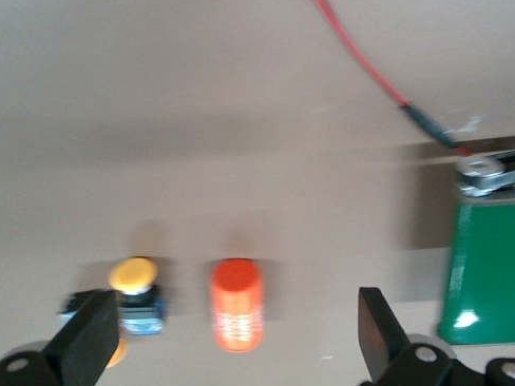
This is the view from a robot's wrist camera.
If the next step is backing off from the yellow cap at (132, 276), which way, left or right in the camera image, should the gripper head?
Right.

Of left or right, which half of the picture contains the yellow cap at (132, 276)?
Left.

